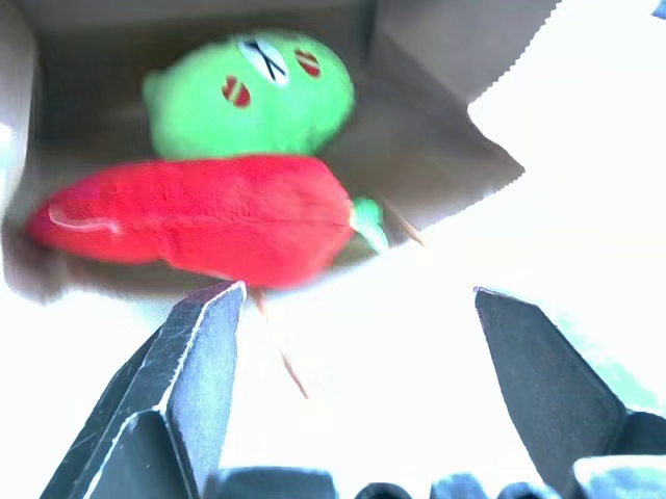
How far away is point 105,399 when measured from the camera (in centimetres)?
6.1

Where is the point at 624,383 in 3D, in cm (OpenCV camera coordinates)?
(4.5, 2.0, 6.2)

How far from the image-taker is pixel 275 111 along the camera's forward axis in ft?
0.681

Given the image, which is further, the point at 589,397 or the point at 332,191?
the point at 332,191

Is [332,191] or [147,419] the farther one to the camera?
[332,191]

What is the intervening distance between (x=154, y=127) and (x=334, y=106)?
9.4 centimetres

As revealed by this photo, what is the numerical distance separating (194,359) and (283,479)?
25 millimetres

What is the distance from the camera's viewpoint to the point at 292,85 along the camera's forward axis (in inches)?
8.39

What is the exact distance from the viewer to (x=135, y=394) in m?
0.060

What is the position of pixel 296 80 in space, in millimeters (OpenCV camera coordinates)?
(-16, -88, 214)

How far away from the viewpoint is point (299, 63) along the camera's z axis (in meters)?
0.217

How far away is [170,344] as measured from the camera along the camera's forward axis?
7.0cm

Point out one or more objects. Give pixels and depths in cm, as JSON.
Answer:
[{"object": "lime-green plush toy", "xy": [256, 98], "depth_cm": 20.4}]

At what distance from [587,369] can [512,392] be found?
25 mm

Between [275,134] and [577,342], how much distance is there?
0.557 ft

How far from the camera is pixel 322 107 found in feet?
0.726

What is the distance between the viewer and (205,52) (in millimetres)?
209
